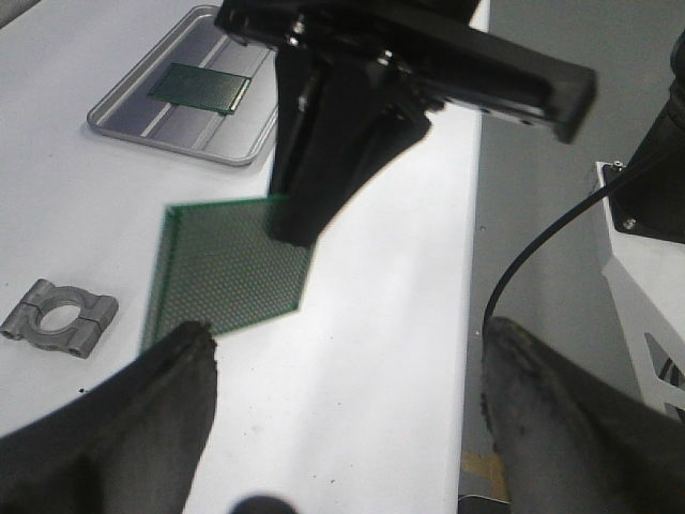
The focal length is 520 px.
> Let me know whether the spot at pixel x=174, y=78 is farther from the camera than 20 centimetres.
yes
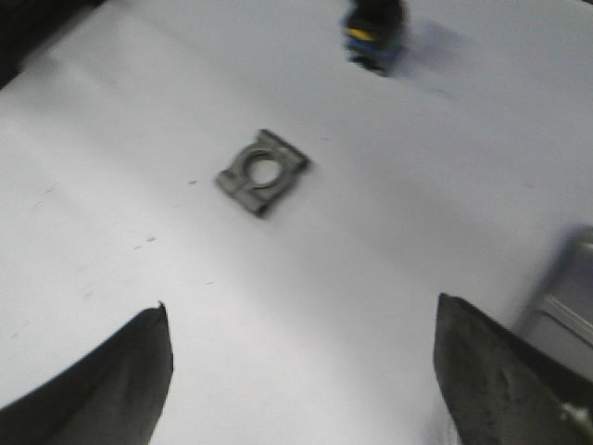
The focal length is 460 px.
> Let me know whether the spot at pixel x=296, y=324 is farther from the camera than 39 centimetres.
no
